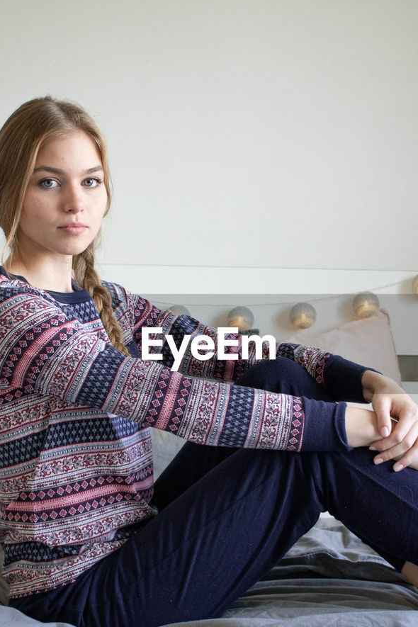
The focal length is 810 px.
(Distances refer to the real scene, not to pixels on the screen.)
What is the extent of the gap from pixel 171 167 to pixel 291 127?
0.39 meters

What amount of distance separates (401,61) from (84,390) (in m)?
1.90

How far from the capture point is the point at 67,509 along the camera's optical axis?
1.09m

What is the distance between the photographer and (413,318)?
8.05 ft

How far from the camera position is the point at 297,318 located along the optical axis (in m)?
2.37

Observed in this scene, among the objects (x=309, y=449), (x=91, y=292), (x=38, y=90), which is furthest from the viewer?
(x=38, y=90)

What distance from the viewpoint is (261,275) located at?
2.43 meters

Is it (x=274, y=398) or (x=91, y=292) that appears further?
(x=91, y=292)

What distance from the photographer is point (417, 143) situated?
2551 millimetres

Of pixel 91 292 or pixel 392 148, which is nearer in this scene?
pixel 91 292

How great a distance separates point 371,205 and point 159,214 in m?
0.66

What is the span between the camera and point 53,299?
4.03ft

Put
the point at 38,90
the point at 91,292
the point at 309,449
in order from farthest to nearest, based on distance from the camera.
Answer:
the point at 38,90 → the point at 91,292 → the point at 309,449

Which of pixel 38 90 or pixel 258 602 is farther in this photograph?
pixel 38 90

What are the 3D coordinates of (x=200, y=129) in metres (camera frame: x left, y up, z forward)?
(0.03, 0.56, 2.49)

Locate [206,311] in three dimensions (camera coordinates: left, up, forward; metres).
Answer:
(0.01, 0.01, 2.41)

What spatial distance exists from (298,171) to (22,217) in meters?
1.43

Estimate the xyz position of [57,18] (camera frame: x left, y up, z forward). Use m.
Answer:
(0.45, 0.88, 2.44)

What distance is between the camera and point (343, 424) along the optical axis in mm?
1040

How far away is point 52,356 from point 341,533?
0.80 metres

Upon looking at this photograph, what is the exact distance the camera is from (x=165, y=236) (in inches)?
97.8

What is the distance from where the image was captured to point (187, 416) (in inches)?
40.7

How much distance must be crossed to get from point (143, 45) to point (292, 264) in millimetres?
799
